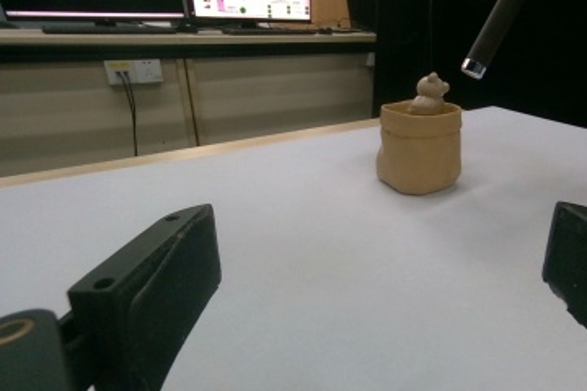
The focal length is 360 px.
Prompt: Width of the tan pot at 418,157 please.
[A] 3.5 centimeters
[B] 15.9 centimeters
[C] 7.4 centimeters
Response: [C] 7.4 centimeters

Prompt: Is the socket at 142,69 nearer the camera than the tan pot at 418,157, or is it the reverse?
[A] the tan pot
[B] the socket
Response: [A] the tan pot

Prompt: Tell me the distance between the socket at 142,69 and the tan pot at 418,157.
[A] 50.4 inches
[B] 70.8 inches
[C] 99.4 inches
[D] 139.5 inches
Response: [A] 50.4 inches

